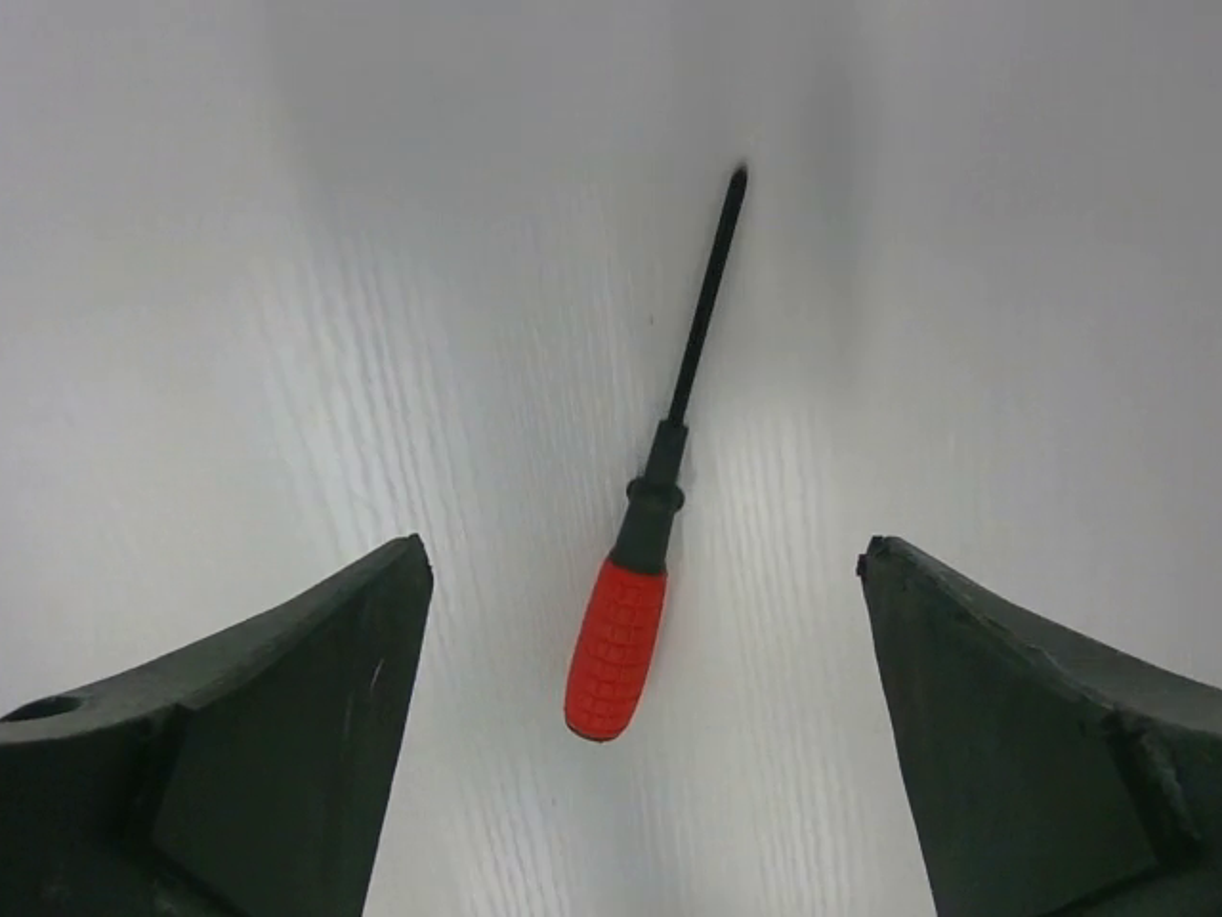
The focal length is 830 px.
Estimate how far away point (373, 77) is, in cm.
21.3
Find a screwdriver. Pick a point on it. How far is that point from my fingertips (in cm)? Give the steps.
Where the fingertips would meet: at (645, 554), depth ~ 15.0 cm
Screwdriver: at (615, 640), depth ~ 24.2 cm
Forward = object depth - fingertip depth = 24.2 - 15.0 = 9.2 cm
Right of the fingertips ~ -1.0 cm
Down from the fingertips ~ 3.6 cm
Distance = sqrt(forward**2 + right**2 + down**2) = sqrt(9.2**2 + (-1.0)**2 + 3.6**2) = 9.9 cm
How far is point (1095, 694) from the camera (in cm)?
7.9
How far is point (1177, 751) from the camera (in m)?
0.062
